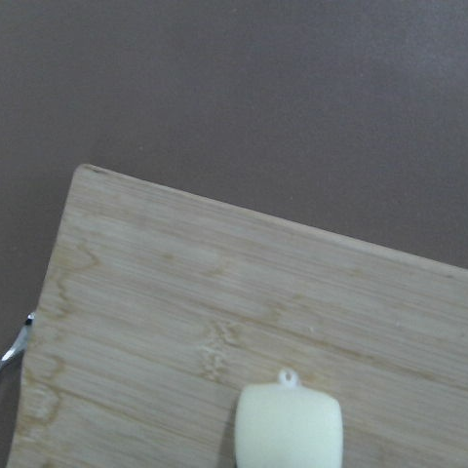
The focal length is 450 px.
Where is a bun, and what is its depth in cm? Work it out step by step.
Location: (287, 427)
Endpoints: (235, 418), (341, 418)
Span in the image = 341 − 235 = 106 px
Physical span ≈ 3.4 cm
Depth = focal length × physical span / span in the image = 450 × 3.4 / 106 = 14.4 cm
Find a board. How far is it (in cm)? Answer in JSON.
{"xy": [178, 293], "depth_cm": 16.7}
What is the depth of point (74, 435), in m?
0.17
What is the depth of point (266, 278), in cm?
16.3
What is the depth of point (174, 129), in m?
0.19
